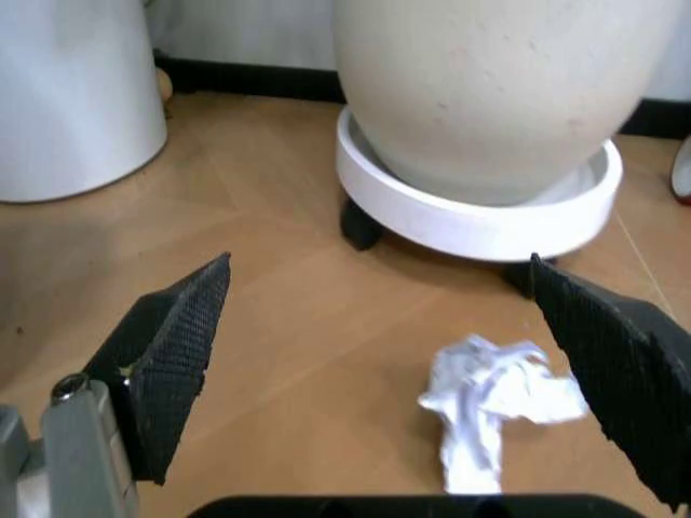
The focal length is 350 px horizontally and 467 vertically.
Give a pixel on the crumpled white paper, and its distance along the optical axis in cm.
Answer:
(490, 403), 28.1 cm

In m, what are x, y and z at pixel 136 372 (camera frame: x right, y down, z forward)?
(-0.044, 0.018, 0.074)

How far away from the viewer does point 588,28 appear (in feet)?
0.94

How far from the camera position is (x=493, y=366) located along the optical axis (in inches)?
11.29

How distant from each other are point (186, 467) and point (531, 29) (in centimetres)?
40.6

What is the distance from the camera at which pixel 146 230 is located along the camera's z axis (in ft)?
1.82

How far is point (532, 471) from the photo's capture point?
0.994 feet

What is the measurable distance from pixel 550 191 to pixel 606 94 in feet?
0.34

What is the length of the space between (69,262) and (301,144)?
0.44 metres

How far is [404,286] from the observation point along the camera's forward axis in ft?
1.49

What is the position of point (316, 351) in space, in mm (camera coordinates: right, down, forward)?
(-27, 74, 385)

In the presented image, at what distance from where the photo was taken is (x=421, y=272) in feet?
1.54

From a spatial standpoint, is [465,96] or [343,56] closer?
[465,96]

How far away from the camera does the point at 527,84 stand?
0.31 metres

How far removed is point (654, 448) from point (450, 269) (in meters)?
0.41

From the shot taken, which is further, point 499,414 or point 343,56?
point 343,56

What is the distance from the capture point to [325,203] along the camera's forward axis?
1.942 ft

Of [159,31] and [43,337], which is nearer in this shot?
[43,337]
